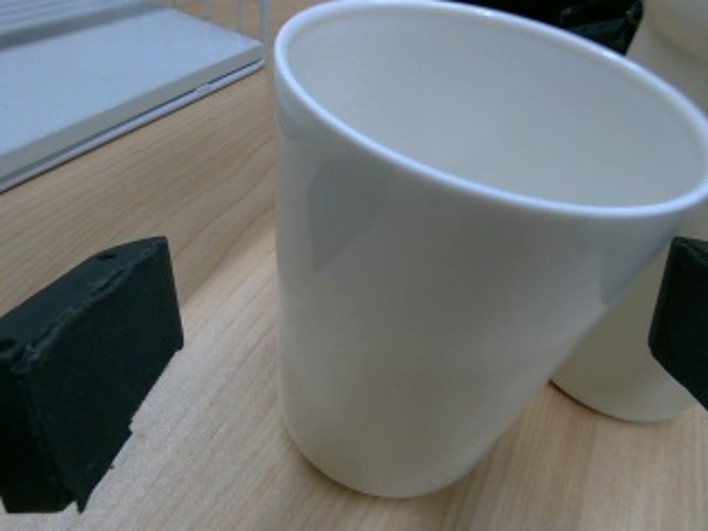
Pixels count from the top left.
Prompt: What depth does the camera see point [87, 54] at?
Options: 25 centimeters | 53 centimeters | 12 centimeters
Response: 25 centimeters

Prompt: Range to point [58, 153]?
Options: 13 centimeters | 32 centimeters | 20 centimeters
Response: 20 centimeters

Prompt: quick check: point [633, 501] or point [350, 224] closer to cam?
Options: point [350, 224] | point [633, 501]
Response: point [350, 224]

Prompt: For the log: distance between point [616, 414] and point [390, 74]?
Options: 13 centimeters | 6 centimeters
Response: 13 centimeters

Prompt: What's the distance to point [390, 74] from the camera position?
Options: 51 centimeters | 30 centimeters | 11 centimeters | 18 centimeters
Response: 11 centimeters

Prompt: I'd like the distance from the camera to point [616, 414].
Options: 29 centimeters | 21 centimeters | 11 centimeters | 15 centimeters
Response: 15 centimeters

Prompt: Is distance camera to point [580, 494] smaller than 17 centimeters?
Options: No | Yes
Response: Yes

